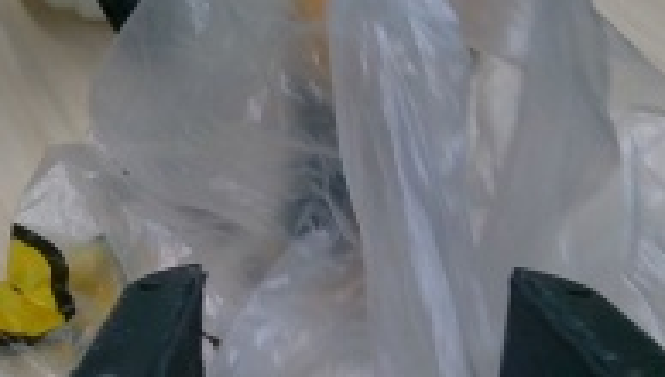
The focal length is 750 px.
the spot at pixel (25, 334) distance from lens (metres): 0.247
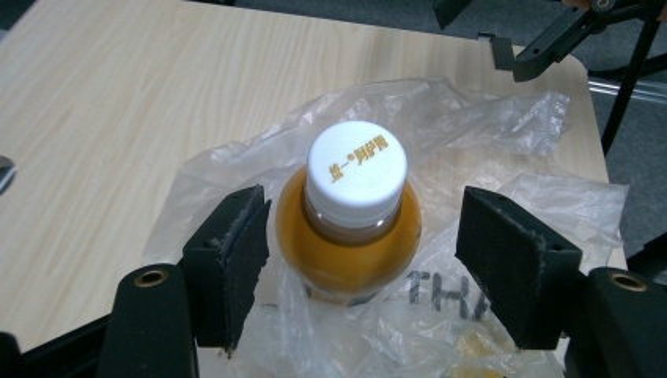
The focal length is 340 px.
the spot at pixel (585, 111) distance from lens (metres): 0.321
